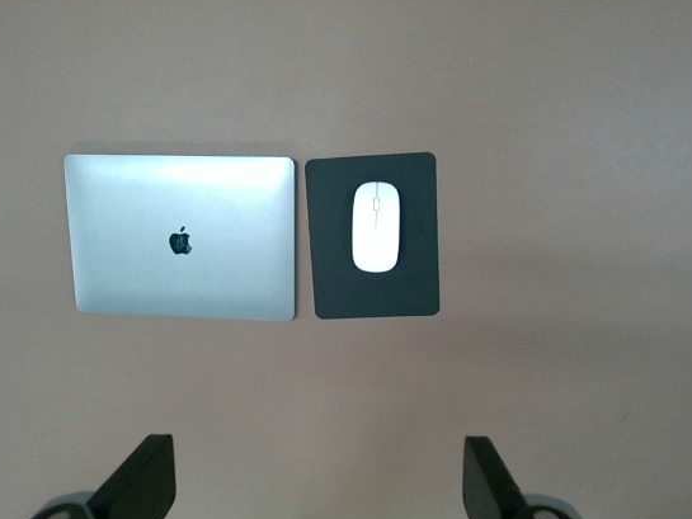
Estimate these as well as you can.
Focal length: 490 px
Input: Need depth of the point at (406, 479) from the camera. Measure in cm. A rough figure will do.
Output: Roughly 68 cm.
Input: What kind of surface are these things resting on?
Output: They are resting on a plain, smooth, beige-brown surface.
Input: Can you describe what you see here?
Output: A closed silver laptop with a dark apple logo lies on a plain beige-brown surface. To its right is a dark mouse pad with a white mouse on it. Two black gripper fingers are visible along the bottom edge.
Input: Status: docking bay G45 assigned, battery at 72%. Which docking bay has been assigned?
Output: The assigned docking bay is G45.
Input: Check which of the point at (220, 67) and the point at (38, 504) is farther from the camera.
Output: The point at (38, 504).
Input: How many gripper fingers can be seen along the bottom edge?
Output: Two gripper fingers can be seen along the bottom edge.
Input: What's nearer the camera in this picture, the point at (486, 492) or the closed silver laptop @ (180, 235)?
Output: The point at (486, 492).
